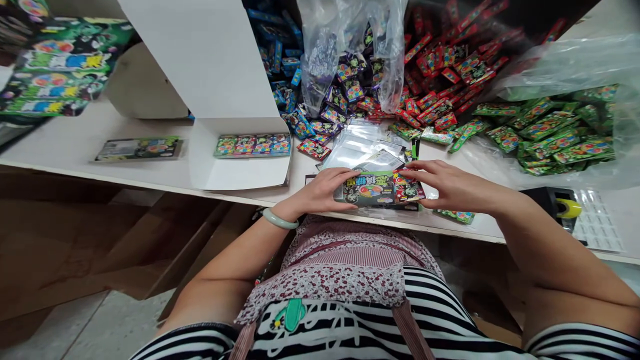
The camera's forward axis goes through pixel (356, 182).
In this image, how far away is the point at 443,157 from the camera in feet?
1.42

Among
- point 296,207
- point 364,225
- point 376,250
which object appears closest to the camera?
point 296,207

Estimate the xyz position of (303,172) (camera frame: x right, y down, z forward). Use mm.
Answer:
(-134, -32, 406)

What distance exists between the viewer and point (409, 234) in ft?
1.36

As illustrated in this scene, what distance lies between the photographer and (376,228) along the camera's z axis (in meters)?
0.42

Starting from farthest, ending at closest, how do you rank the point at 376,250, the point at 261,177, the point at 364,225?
the point at 364,225 → the point at 261,177 → the point at 376,250

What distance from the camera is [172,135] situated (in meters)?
0.42

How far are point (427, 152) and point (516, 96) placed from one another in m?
0.21

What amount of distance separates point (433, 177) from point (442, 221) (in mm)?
200

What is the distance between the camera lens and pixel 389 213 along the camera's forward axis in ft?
1.19

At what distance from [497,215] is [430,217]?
17.6 centimetres

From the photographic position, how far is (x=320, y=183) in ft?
0.93

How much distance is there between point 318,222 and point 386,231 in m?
0.20

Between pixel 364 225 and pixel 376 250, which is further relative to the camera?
pixel 364 225

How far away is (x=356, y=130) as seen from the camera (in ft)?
1.45

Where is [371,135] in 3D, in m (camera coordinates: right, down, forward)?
(0.038, -0.164, 0.432)

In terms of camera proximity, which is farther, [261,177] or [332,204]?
[261,177]

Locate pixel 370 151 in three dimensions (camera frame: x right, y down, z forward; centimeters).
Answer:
(3.4, -10.3, 41.2)

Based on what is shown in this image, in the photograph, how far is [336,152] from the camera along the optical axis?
1.365 ft

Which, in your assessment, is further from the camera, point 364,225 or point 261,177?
point 364,225

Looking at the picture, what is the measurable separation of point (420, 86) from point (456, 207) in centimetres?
42.1

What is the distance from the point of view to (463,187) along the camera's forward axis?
0.21 metres

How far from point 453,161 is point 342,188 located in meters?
0.32
